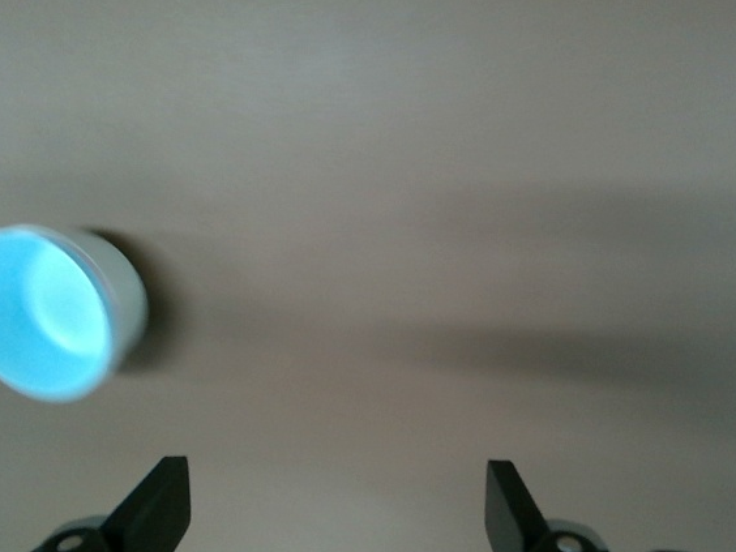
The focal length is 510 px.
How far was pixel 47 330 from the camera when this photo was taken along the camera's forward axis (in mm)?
380

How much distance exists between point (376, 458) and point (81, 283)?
10.09 inches

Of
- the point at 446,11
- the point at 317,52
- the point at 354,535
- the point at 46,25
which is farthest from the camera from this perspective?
the point at 354,535

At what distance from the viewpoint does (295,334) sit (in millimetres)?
372

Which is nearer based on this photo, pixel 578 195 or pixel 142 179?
pixel 578 195

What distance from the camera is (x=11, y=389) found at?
0.43 m

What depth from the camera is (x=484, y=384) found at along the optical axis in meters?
0.35

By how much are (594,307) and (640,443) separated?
0.10 meters

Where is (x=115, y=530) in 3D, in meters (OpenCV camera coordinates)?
(-0.057, 0.058, 0.113)

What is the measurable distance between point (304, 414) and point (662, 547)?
28.0 centimetres

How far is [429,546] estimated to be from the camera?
1.300ft

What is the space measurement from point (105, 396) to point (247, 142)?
0.25m

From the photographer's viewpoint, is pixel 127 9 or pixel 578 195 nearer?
pixel 578 195

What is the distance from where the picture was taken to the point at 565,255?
0.32m

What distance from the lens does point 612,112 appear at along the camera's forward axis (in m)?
0.29

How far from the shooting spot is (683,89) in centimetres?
28.4

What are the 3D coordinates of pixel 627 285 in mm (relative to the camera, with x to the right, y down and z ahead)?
(165, 6, 317)

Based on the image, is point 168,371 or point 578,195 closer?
point 578,195

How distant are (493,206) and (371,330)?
0.12 meters

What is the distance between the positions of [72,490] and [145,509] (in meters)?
0.42

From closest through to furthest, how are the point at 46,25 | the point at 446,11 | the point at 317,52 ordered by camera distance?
the point at 446,11 < the point at 317,52 < the point at 46,25

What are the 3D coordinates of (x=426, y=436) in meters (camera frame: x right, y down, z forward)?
(0.043, 0.119, 0.372)

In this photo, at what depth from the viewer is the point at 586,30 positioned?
28.7 cm
